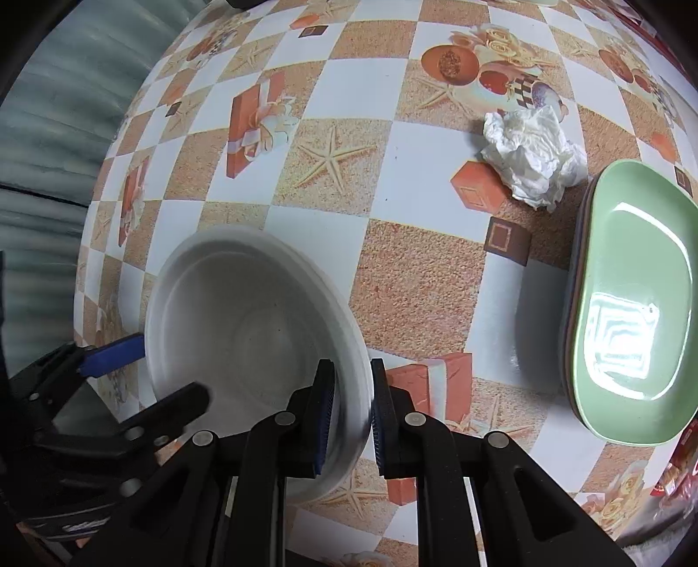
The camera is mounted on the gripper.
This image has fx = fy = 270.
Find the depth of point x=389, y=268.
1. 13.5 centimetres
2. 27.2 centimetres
1.
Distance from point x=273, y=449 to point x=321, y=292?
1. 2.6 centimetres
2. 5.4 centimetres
2.
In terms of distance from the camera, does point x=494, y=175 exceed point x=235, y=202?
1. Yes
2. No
2.
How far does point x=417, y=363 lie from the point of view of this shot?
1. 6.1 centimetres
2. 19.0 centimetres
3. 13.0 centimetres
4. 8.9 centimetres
3.
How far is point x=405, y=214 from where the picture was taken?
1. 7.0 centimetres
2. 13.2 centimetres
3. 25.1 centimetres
2.
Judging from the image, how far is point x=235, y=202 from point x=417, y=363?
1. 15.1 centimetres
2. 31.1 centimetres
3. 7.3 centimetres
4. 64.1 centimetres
1.
